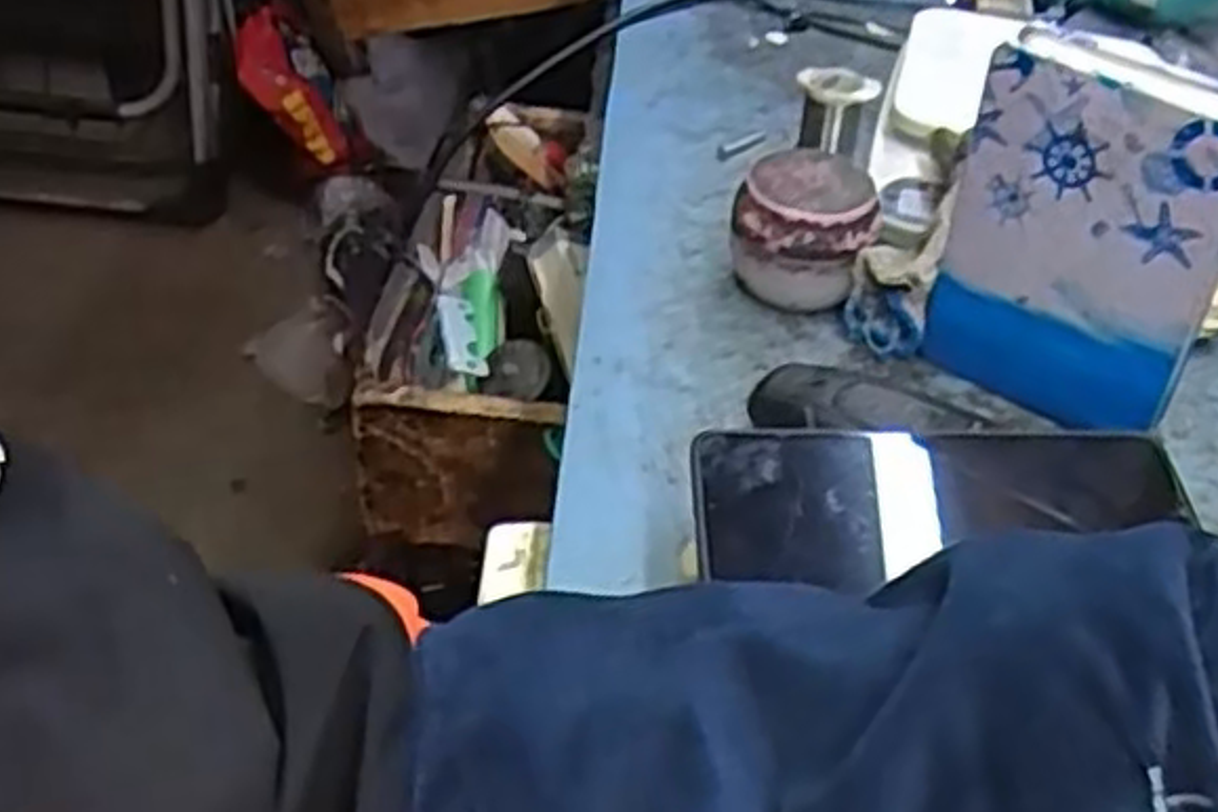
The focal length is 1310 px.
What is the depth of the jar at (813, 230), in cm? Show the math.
Opposite edges: (804, 148), (804, 314)
True size: about 7.2 cm
Size in the image = 314 - 148 = 166 px
Depth = focal length * true size / size in the image = 1310 * 7.2 / 166 = 56.8 cm
